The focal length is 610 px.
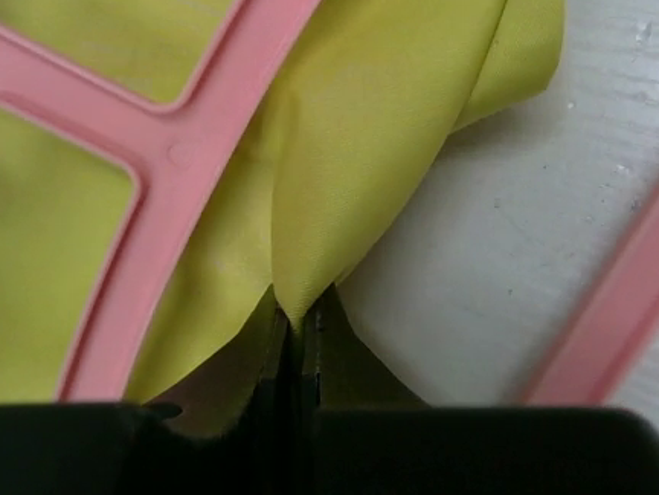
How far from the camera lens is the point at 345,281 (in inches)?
6.69

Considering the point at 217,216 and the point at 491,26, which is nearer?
the point at 491,26

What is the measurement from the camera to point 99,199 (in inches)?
6.39

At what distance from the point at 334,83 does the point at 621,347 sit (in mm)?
87

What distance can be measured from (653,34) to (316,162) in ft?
0.278

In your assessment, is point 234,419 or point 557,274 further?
point 557,274

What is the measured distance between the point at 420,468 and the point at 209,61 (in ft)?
0.365

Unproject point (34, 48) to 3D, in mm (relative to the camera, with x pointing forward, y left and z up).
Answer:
(122, 61, 41)

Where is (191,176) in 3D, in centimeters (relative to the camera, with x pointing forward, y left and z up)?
(13.1, 3.0, 1.6)

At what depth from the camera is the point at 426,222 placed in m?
0.160

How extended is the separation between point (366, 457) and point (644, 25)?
0.141 m

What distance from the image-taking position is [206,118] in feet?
0.421

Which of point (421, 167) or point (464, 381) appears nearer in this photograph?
point (421, 167)

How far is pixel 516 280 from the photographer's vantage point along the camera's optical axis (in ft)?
0.488

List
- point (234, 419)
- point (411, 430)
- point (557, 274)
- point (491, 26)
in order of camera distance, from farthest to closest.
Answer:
1. point (557, 274)
2. point (491, 26)
3. point (234, 419)
4. point (411, 430)

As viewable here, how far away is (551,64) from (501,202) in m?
0.037

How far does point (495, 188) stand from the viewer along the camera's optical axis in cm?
15.2

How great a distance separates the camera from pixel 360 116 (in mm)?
122

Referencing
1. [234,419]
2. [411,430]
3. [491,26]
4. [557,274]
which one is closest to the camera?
[411,430]

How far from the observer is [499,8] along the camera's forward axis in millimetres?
123

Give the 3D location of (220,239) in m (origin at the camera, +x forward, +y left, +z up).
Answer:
(0.149, 0.027, 0.002)

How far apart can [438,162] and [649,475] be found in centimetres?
13.2

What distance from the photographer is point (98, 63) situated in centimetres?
15.1
